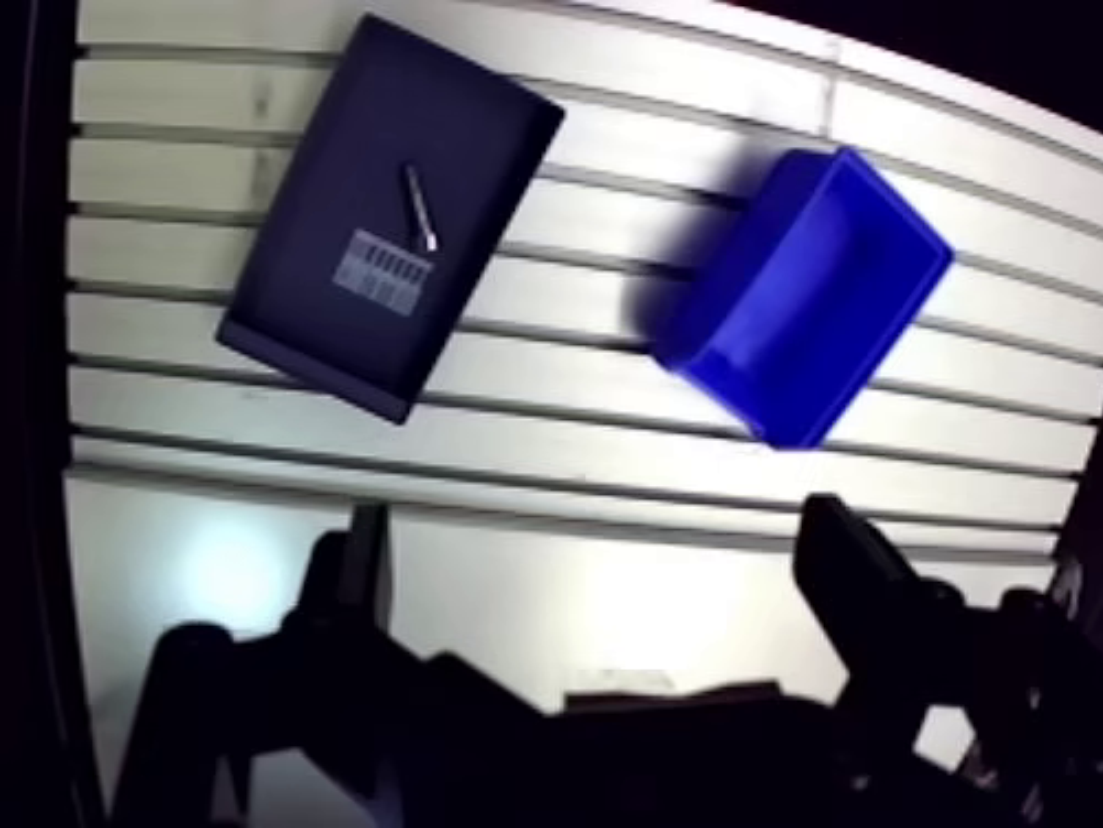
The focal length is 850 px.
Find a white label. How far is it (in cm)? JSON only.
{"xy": [386, 276], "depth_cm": 49.7}
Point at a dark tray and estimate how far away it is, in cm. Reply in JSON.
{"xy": [467, 135], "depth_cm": 46.9}
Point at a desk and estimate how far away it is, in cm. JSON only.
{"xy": [621, 463], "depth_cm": 55.2}
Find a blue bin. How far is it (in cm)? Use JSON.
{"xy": [817, 276], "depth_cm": 50.8}
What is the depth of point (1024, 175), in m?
0.480
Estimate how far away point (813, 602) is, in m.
0.159
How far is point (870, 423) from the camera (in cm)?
54.7
